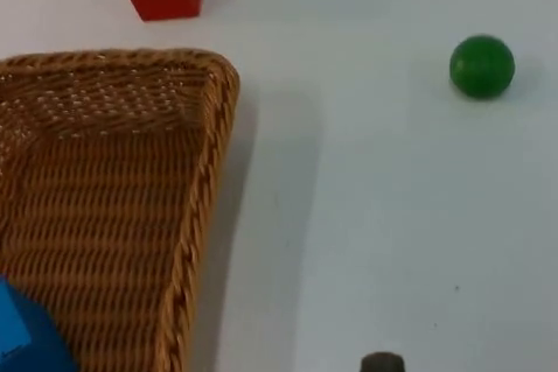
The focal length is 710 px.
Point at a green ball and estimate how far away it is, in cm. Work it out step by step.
Pixel: (481, 65)
Endpoints: (459, 44), (505, 89)
Apparent span = sqrt((505 - 459)**2 + (89 - 44)**2) = 64 px
Actual span ~ 4.3 cm
Depth = focal length * actual span / apparent span = 710 * 4.3 / 64 = 47.7 cm
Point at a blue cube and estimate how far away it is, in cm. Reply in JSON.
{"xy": [37, 363], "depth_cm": 38.0}
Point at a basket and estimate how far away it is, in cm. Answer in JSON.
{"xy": [114, 135], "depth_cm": 50.6}
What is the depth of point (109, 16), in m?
0.60
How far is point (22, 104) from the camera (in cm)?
49.3
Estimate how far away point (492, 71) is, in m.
0.47
